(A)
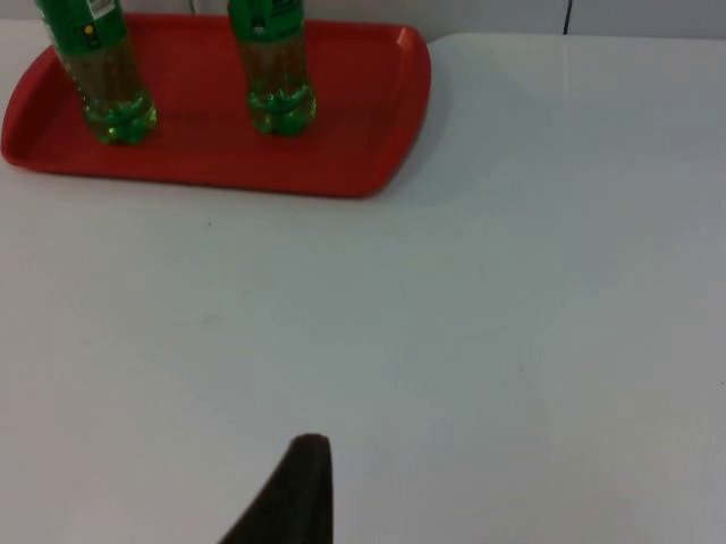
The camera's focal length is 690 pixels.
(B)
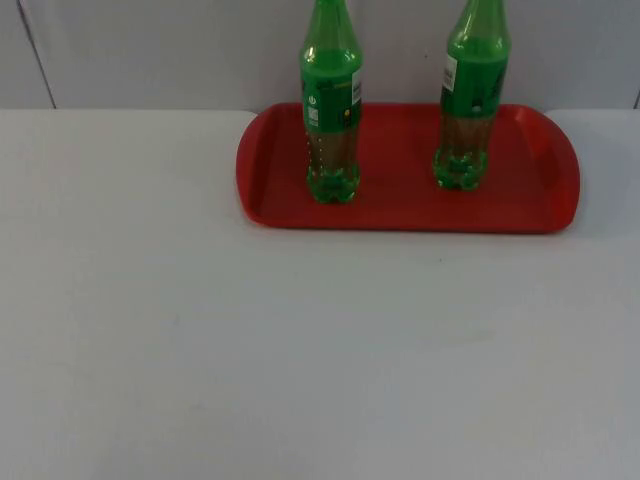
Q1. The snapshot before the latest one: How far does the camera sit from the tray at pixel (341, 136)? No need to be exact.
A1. 24 inches.

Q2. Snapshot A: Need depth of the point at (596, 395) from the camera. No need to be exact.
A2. 17 inches.

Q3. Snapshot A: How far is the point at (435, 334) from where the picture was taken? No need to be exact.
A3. 19 inches.

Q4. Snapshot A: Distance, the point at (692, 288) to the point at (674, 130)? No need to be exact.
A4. 7 inches.

